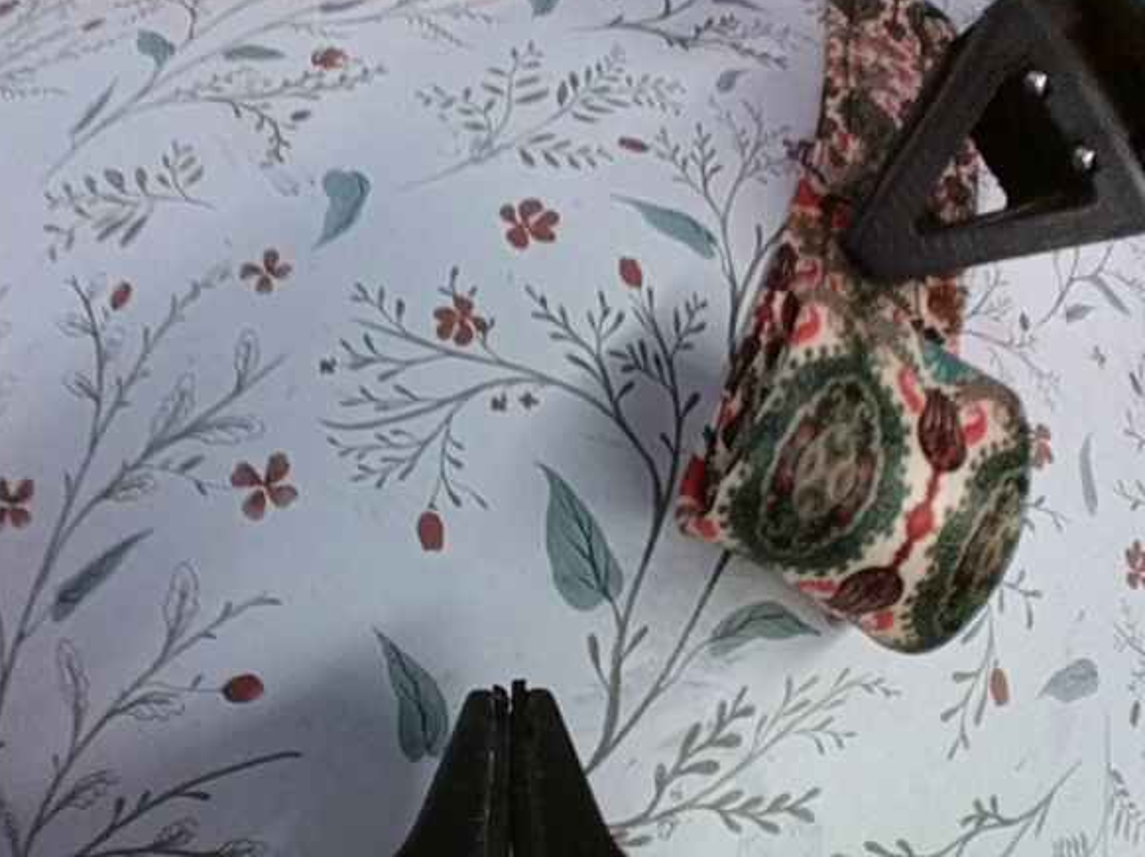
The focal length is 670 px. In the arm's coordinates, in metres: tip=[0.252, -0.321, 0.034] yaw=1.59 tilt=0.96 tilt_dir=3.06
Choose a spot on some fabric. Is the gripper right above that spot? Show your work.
Fabric: pixel (862, 462)
Going straight down, the gripper lands at: (493, 715)
Offset right in the image ≈ 0.053 m
Offset up in the image ≈ 0.034 m
Image right, in the arm's axes = (cos(yaw), sin(yaw)) = (cos(1.59), sin(1.59)) = (-0.019, 1.000)
Image up, in the arm's axes = (-sin(yaw), cos(yaw)) = (-1.000, -0.019)
Move = offset right · image right + offset up · image up = 0.053 · (-0.019, 1.000) + 0.034 · (-1.000, -0.019) = (-0.035, 0.052) m
Target = tip + move = (0.252, -0.321) + (-0.035, 0.052) = (0.217, -0.269) m
Length of the move = √((-0.035)² + 0.052²) = 0.063 m
Lined up (within 0.02 m)? 0.063 ≥ 0.02, so no
